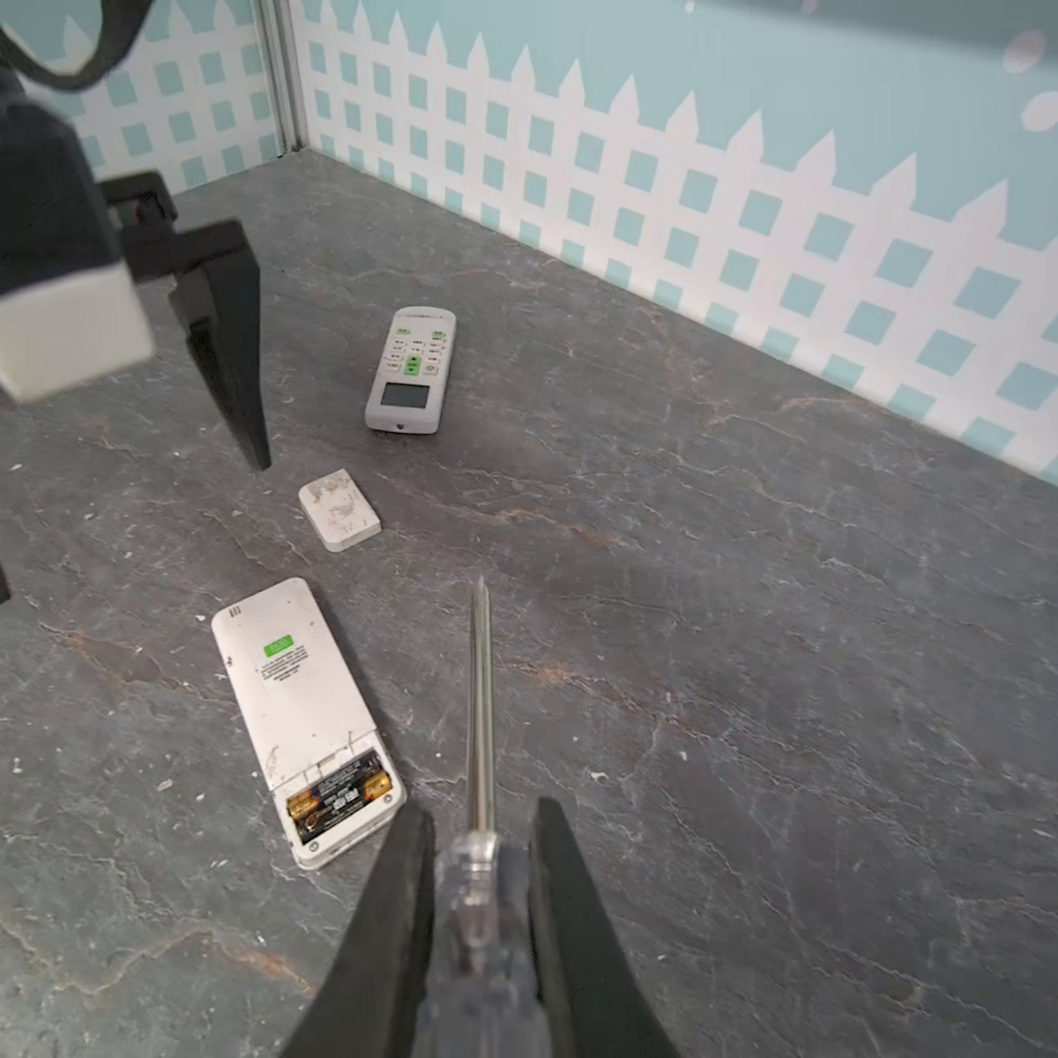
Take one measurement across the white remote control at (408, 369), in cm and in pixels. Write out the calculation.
Real size ≈ 5.5 cm
Endpoints: (380, 364), (446, 376)
Size in pixels = √((446 − 380)² + (376 − 364)²) = 67 px
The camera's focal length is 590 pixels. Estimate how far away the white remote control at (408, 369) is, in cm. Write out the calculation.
Distance from the camera = focal length × real size ÷ size in pixels = 590 × 5.5 ÷ 67 = 48.4 cm
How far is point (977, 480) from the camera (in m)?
0.447
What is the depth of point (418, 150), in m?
0.740
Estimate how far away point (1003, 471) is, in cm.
45.3
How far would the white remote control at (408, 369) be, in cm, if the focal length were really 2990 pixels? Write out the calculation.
Distance from the camera = focal length × real size ÷ size in pixels = 2990 × 5.5 ÷ 67 = 245.4 cm
